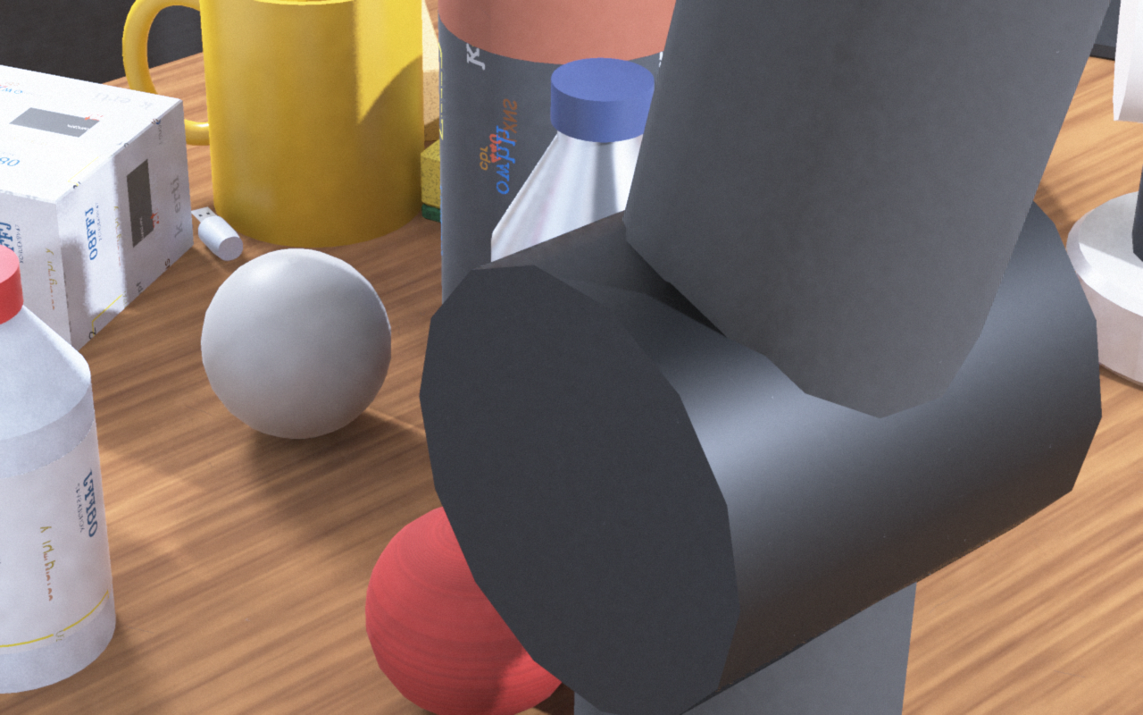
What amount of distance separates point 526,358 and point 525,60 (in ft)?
0.869

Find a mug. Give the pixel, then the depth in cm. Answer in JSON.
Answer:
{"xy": [304, 113], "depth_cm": 93.7}

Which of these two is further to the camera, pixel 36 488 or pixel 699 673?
pixel 36 488

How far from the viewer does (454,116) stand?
0.787 m

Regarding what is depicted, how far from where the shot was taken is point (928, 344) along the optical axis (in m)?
0.486

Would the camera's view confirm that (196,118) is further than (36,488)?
Yes

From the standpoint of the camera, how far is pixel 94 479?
0.718m

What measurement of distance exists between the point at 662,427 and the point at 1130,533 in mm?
374

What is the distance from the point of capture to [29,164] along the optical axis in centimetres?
88.3

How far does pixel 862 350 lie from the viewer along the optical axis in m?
0.480

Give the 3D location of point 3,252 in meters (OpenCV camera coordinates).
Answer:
(-0.165, -0.030, 0.692)

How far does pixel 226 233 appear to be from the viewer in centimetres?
95.4

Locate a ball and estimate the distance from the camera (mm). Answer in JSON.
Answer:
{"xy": [296, 343], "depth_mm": 806}

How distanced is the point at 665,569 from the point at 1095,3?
5.67 inches

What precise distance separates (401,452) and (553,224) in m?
0.172

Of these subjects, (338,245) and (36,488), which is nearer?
(36,488)

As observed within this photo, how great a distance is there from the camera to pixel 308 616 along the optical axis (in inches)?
29.97

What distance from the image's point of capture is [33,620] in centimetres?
71.6

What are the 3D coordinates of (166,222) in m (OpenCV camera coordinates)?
(-0.160, -0.053, 0.942)
